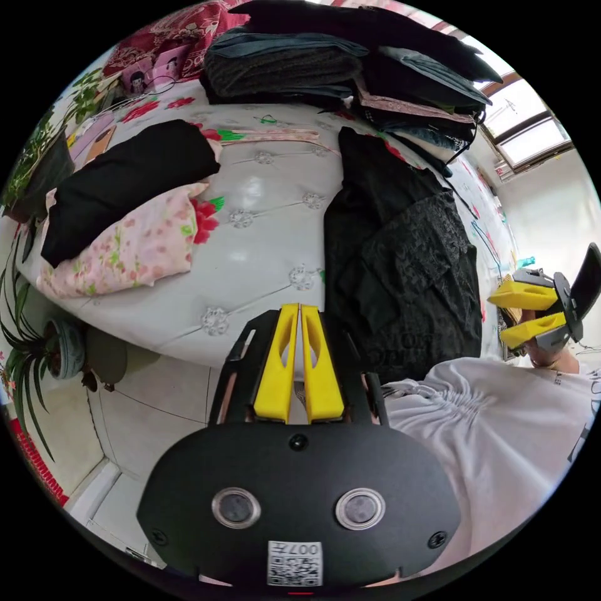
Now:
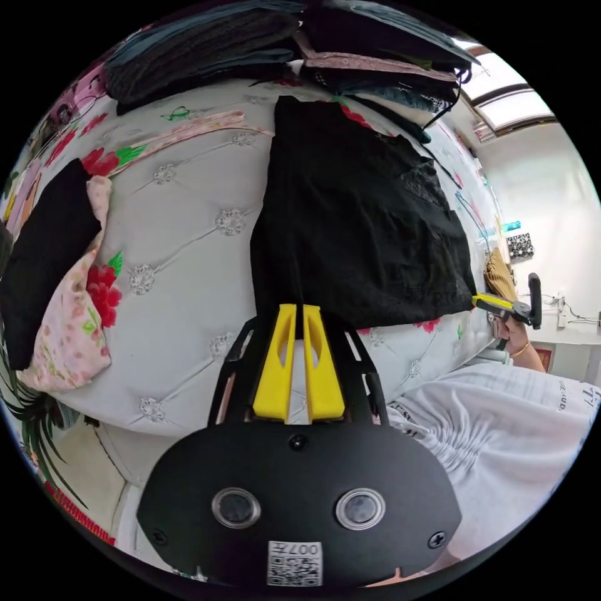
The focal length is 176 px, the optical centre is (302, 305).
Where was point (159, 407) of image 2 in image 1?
[226, 318]
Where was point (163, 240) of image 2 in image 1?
[263, 199]
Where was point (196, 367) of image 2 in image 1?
[274, 287]
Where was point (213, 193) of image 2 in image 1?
[301, 181]
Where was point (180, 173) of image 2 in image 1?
[276, 161]
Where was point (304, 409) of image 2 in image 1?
hidden
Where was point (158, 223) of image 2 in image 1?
[259, 187]
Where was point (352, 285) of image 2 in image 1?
[390, 261]
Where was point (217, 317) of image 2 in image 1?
[298, 256]
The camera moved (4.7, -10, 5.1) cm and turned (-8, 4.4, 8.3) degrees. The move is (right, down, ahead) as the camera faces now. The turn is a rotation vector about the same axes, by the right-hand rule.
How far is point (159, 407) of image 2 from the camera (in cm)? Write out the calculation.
In image 1: (226, 318)
Lens distortion: too large to triangulate
Depth ≈ 12.4 cm
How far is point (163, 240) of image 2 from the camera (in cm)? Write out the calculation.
In image 1: (263, 199)
Lens distortion: too large to triangulate
Depth ≈ 13.8 cm
